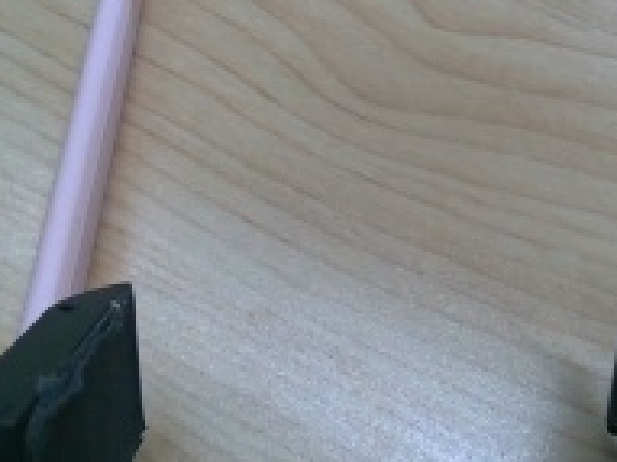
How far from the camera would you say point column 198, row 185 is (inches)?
About 5.2 in
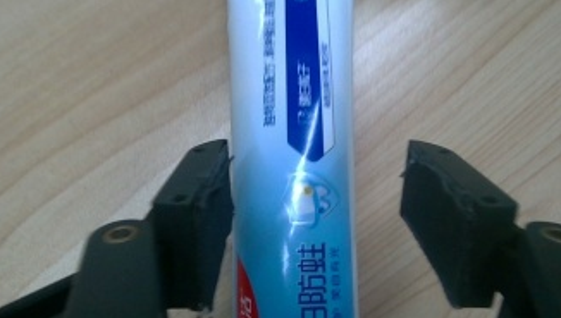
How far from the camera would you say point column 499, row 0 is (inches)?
About 6.2 in
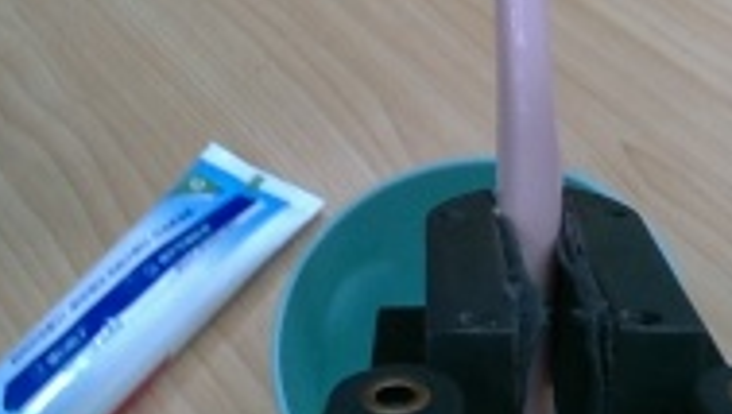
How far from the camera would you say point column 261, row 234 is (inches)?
About 12.1 in
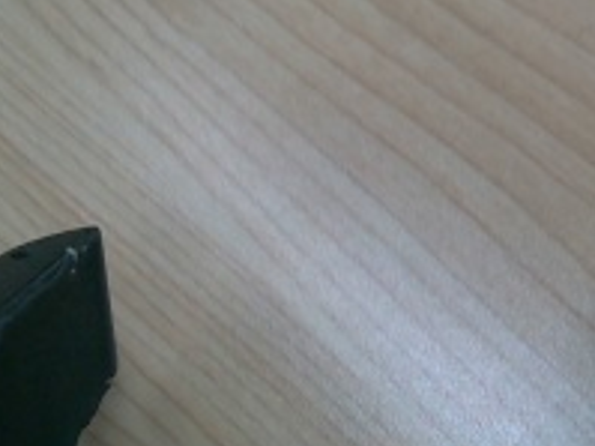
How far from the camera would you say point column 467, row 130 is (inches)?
About 4.9 in
